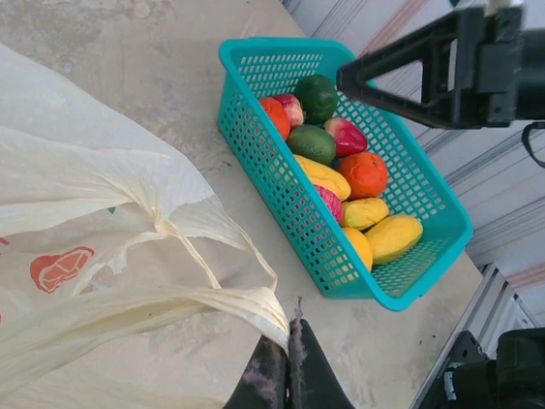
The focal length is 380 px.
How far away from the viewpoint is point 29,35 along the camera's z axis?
1.381ft

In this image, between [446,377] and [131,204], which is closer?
[131,204]

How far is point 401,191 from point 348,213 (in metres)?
0.128

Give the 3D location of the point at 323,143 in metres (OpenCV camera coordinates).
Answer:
(0.070, -0.082, 0.511)

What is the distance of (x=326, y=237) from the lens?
1.300 ft

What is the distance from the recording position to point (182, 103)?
49.2cm

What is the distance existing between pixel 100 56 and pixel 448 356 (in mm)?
607

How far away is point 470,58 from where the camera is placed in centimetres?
20.8

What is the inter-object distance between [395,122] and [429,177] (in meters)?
0.095

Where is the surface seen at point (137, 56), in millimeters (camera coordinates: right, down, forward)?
(-174, -191, 491)

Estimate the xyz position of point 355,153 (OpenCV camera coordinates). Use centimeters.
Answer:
(12.2, -7.4, 55.0)

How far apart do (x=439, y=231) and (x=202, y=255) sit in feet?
1.123

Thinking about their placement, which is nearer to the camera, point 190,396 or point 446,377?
point 190,396

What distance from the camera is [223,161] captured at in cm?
48.1

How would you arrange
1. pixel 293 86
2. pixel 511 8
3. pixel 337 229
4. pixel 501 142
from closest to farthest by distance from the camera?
pixel 511 8 < pixel 337 229 < pixel 293 86 < pixel 501 142

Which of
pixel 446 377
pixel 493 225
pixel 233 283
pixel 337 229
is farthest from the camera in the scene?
pixel 493 225

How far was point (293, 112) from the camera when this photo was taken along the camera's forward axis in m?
0.520

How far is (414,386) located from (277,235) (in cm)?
25.9

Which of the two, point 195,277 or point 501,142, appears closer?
point 195,277

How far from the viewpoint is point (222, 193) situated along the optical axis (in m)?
0.456

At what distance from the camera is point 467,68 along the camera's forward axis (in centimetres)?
20.9

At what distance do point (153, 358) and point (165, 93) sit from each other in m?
0.318

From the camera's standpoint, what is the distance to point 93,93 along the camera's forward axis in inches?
16.83
